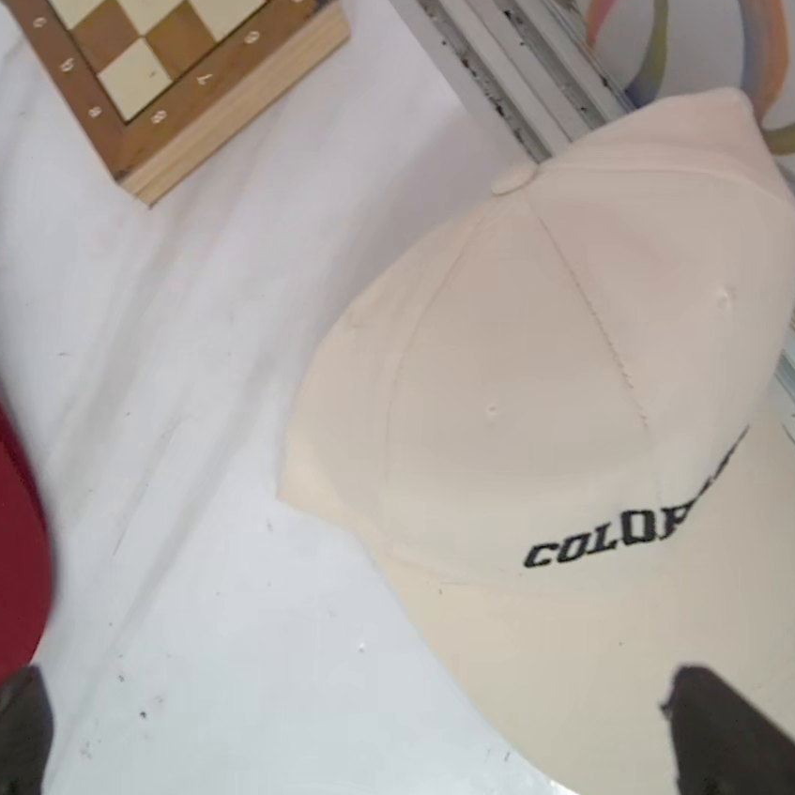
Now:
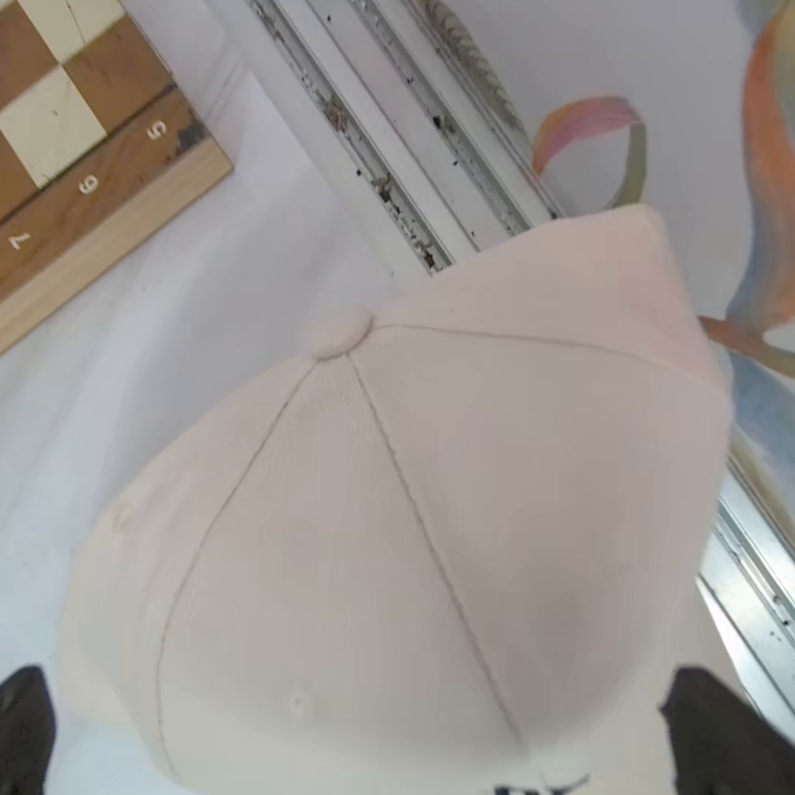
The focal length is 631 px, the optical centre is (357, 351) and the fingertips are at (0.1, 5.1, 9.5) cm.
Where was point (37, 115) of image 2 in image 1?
out of view
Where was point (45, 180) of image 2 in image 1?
[222, 36]
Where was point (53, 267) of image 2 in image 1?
[226, 98]
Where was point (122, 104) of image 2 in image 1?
out of view
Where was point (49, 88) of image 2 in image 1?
out of view
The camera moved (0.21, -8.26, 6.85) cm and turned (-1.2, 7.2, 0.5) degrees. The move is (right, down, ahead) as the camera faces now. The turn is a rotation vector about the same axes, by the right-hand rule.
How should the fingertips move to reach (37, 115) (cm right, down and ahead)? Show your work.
Match in image 1: out of view, so can't triangulate
Depth by eye: about 19.1 cm
Right of the camera: about -9.7 cm
Down from the camera: about -6.6 cm
Offset = (right, down, depth) - fingertips = (-9.7, -6.6, 19.1) - (0.1, 5.1, 9.5) = (-9.8, -11.7, 9.6) cm
Would the fingertips close on that exact spot? no
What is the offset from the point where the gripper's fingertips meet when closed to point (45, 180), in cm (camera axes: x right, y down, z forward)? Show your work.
Match in image 1: (222, 36)
Lens distortion: small, but non-square pixels can throw off triangulation
Depth by eye: about 19.0 cm
Right of the camera: about -9.4 cm
Down from the camera: about -4.8 cm
Offset = (right, down, depth) - fingertips = (-9.4, -4.8, 19.0) - (0.1, 5.1, 9.5) = (-9.5, -9.9, 9.5) cm
Would the fingertips close on that exact spot? no
